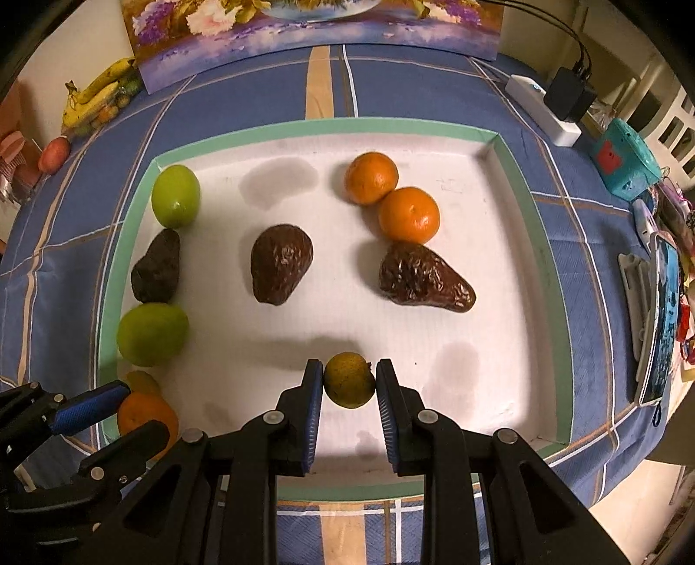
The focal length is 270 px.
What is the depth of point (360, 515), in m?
0.12
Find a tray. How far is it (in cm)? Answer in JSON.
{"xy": [552, 278], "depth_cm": 12.8}
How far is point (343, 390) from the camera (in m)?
0.12
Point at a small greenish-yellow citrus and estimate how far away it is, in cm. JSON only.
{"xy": [350, 380], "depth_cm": 11.5}
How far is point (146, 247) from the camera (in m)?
0.17
